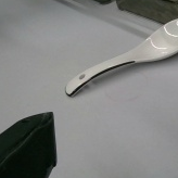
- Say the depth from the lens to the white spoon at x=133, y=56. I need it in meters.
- 0.225 m.
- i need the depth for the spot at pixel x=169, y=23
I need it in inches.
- 8.8 in.
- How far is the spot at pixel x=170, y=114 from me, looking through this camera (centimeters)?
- 17.3 cm.
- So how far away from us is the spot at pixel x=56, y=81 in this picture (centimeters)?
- 24.8 cm.
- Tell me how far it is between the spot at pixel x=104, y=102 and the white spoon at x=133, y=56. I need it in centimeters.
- 5.6 cm.
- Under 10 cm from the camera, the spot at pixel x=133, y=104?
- No.
